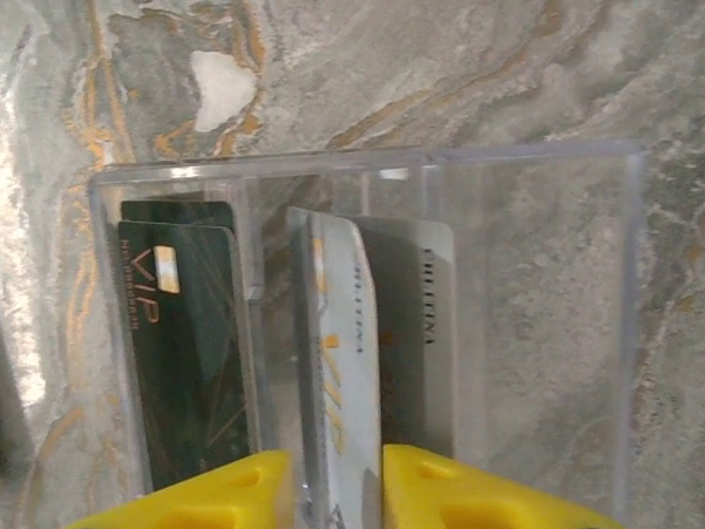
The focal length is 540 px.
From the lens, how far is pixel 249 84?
0.145m

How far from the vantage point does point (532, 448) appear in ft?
0.552

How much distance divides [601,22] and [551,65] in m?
0.017

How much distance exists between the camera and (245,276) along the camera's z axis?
10.7cm

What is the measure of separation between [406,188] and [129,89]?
0.266ft

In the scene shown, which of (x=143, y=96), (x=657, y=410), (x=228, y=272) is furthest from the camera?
(x=657, y=410)

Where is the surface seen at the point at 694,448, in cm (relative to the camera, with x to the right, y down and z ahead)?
(10.6, 5.7, 17.1)

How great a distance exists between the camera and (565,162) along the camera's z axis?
153 mm

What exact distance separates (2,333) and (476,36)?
16.1 cm

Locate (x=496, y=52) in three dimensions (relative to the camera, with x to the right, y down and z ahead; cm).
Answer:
(3.9, -5.8, 14.7)

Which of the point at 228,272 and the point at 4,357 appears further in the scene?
the point at 4,357

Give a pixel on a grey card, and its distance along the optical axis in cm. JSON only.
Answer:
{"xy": [415, 330], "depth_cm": 9.1}

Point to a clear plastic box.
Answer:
(546, 344)

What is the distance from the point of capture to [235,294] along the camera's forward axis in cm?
10.9

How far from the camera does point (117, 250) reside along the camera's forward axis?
0.498 feet

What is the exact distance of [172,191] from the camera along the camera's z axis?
0.149 meters

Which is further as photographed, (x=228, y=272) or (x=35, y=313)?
(x=35, y=313)

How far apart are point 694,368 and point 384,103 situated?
0.403 feet

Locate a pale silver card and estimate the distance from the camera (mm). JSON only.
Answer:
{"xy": [347, 330], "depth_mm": 91}

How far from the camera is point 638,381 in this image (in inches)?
6.53
